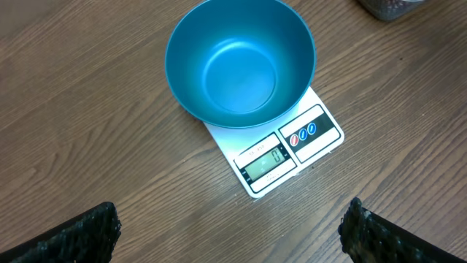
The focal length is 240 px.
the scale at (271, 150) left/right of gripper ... right
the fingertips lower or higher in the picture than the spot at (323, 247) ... higher
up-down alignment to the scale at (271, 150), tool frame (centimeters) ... 8.9 down
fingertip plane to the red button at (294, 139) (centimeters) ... 21.2
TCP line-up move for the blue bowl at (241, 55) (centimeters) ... 0.9 to the right and 2.2 up
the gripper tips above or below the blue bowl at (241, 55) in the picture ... below
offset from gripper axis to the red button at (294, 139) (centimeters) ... 8.1 to the right and 7.7 down
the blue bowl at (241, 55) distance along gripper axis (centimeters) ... 27.7
